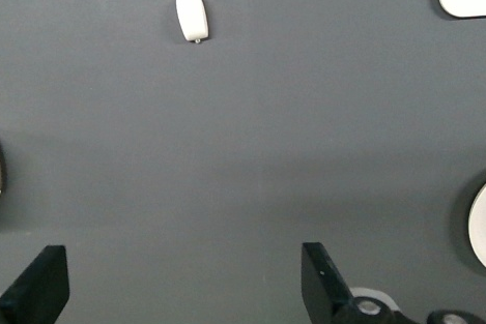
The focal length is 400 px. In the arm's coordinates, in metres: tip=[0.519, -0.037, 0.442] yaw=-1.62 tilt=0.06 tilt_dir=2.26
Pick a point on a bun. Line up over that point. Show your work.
Bun: pixel (193, 18)
Where the gripper would land: (218, 120)
Gap right in the picture ≈ -0.031 m
Gap up in the picture ≈ 0.149 m
Picture right, in the arm's axes = (cos(yaw), sin(yaw)) = (cos(-1.62), sin(-1.62)) = (-0.049, -0.999)
Picture up, in the arm's axes = (-sin(yaw), cos(yaw)) = (0.999, -0.049)
Move = gap right * picture right + gap up * picture up = -0.031 * (-0.049, -0.999) + 0.149 * (0.999, -0.049) = (0.150, 0.024) m
New position = tip + move = (0.519, -0.037) + (0.150, 0.024) = (0.669, -0.013) m
Distance to move = sqrt(0.150^2 + 0.024^2) = 0.152 m
Lined up to begin with (within 0.02 m)? 0.152 >= 0.02, so no
